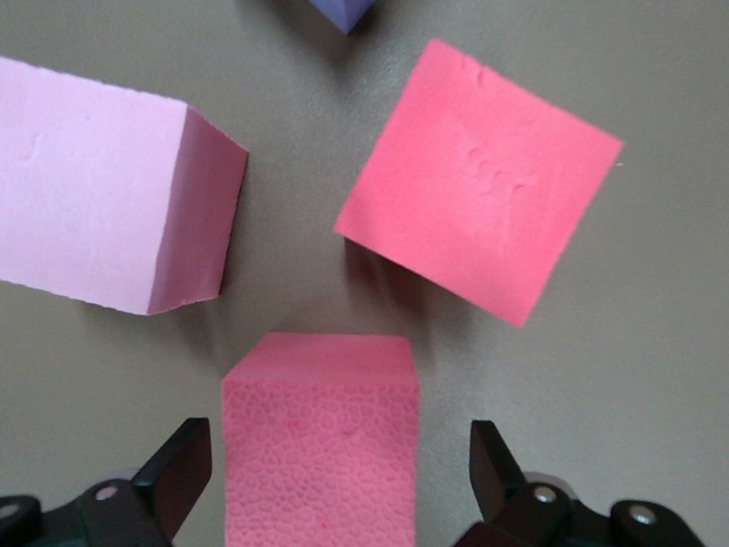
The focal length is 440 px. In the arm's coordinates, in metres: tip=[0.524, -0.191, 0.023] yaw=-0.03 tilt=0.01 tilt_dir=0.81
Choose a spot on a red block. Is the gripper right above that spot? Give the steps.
Red block: at (320, 427)
Where the gripper would land: (340, 445)
Gap right in the image: about -0.004 m
Gap up in the image: about 0.021 m
Image right, in the arm's axes = (cos(yaw), sin(yaw)) = (cos(-0.03), sin(-0.03)) = (1.000, -0.030)
Image up, in the arm's axes = (-sin(yaw), cos(yaw)) = (0.030, 1.000)
Move = gap right * image right + gap up * image up = -0.004 * (1.000, -0.030) + 0.021 * (0.030, 1.000) = (-0.003, 0.021) m
New position = tip + move = (0.524, -0.191) + (-0.003, 0.021) = (0.521, -0.170) m
Distance to move = sqrt((-0.003)^2 + 0.021^2) = 0.021 m
Lined up (within 0.02 m)? 0.021 >= 0.02, so no
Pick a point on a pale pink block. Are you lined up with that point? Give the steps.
Pale pink block: at (108, 188)
Where the gripper would land: (340, 445)
Gap right in the image: about -0.061 m
Gap up in the image: about 0.092 m
Image right, in the arm's axes = (cos(yaw), sin(yaw)) = (cos(-0.03), sin(-0.03)) = (1.000, -0.030)
Image up, in the arm's axes = (-sin(yaw), cos(yaw)) = (0.030, 1.000)
Move = gap right * image right + gap up * image up = -0.061 * (1.000, -0.030) + 0.092 * (0.030, 1.000) = (-0.058, 0.094) m
New position = tip + move = (0.524, -0.191) + (-0.058, 0.094) = (0.466, -0.097) m
Distance to move = sqrt((-0.058)^2 + 0.094^2) = 0.110 m
Lined up (within 0.02 m)? 0.110 >= 0.02, so no
